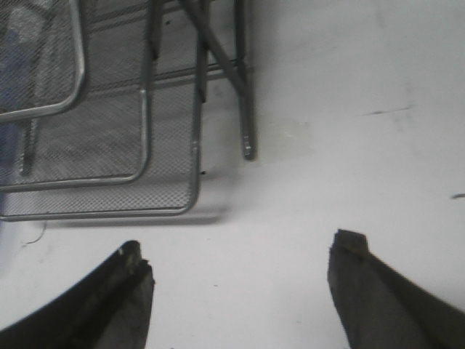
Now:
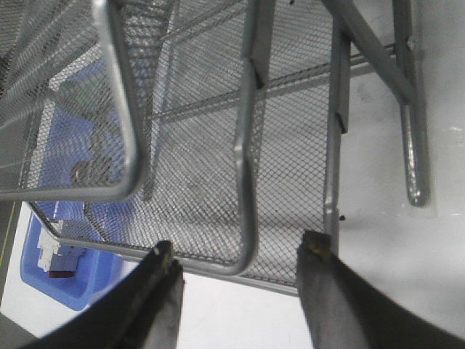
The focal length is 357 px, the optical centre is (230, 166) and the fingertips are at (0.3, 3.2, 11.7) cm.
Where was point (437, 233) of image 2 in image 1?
[260, 176]
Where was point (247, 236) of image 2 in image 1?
[145, 149]
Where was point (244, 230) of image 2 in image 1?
[143, 143]
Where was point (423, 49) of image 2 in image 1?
[253, 66]
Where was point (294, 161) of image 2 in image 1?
[168, 134]
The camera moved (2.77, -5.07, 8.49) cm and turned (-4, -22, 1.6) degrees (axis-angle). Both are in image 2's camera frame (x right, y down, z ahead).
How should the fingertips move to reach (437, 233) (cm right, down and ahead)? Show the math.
In image 1: (260, 176)
Lens distortion: small
With the camera's turn undone = (260, 176) rotated by (4, 22, -1.6) degrees = (410, 147)
Parallax in y = 147 − 233 = -86 px
Pixels from centre = 147 − 166 = -19 px
Depth = (focal length × move down − pixels from centre × move ahead) ÷ parallax = (357 × (-5.07) − (-19) × 8.49) ÷ (-86) = (-1809.99 − (-161.31)) ÷ (-86) = -1648.68 ÷ (-86) = 19.2 cm
Right of the camera = (x − centre x) × depth ÷ focal length = (437 − 230) × 19.2 ÷ 357 = 11.1 cm
Down from the camera = (y − centre y) × depth ÷ focal length = (233 − 166) × 19.2 ÷ 357 = 3.6 cm
Offset = (right, down, depth) − fingertips = (11.1, 3.6, 19.2) − (0.3, 3.2, 11.7) = (10.8, 0.4, 7.5) cm
Between the fingers? no
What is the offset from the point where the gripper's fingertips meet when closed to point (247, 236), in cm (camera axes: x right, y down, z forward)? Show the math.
In image 1: (145, 149)
Lens distortion: small
With the camera's turn undone = (145, 149) rotated by (4, 22, -1.6) degrees = (283, 125)
Parallax in y = 125 − 236 = -111 px
Pixels from centre = 125 − 166 = -41 px
Depth = (focal length × move down − pixels from centre × move ahead) ÷ parallax = (357 × (-5.07) − (-41) × 8.49) ÷ (-111) = (-1809.99 − (-348.09)) ÷ (-111) = -1461.9 ÷ (-111) = 13.2 cm
Right of the camera = (x − centre x) × depth ÷ focal length = (247 − 230) × 13.2 ÷ 357 = 0.6 cm
Down from the camera = (y − centre y) × depth ÷ focal length = (236 − 166) × 13.2 ÷ 357 = 2.6 cm
Offset = (right, down, depth) − fingertips = (0.6, 2.6, 13.2) − (0.3, 3.2, 11.7) = (0.3, -0.6, 1.5) cm
Between the fingers? no
